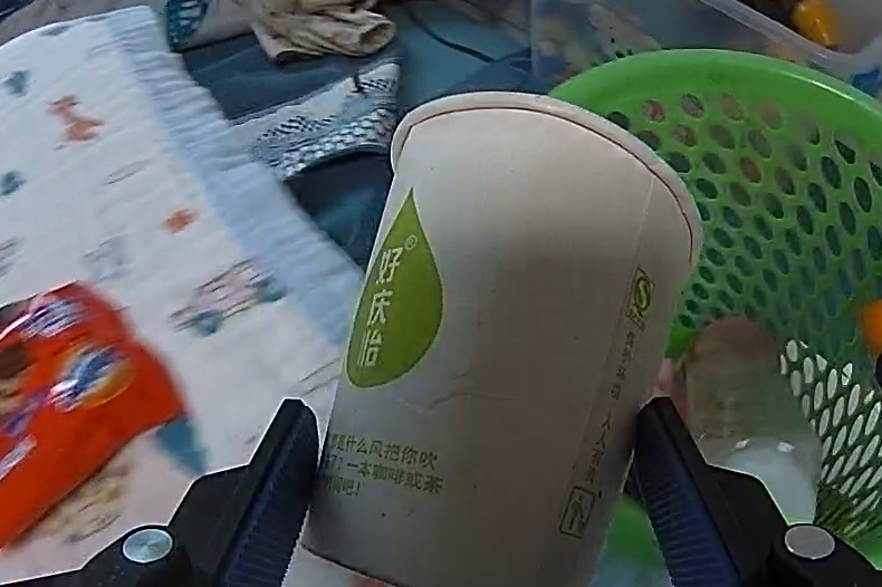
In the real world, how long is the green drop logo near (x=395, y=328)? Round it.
It's about 3 centimeters long.
